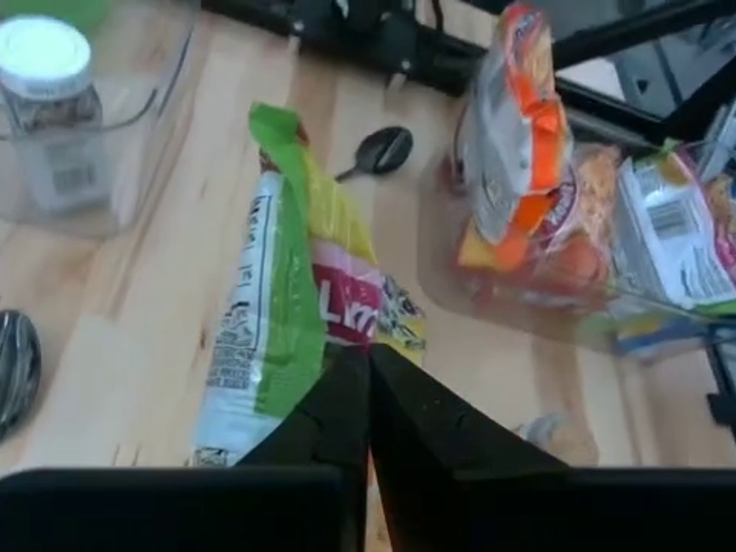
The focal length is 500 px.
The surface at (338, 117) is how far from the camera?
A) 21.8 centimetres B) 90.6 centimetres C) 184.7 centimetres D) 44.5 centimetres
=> D
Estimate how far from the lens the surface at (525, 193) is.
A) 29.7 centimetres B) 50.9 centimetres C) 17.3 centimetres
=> A
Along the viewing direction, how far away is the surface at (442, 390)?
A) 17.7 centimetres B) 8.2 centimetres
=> B
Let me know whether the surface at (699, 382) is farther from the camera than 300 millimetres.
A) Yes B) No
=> A
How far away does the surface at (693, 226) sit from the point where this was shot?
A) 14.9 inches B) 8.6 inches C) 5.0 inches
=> A
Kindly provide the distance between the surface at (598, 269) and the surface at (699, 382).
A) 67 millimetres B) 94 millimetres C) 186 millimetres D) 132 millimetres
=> C
